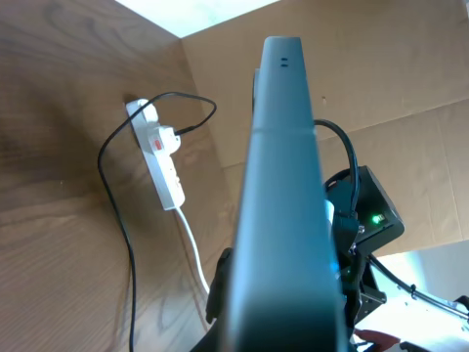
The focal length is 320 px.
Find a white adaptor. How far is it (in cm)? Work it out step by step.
Location: (158, 141)
Endpoints: (146, 107), (182, 202)
Size in the image = sqrt((182 - 146)^2 + (202 - 107)^2) = 102 px
Actual size: about 19.1 cm
Distance = focal length * actual size / size in the image = 320 * 19.1 / 102 = 59.9 cm
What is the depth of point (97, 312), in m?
0.381
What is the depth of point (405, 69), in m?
0.871
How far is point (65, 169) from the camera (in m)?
0.391
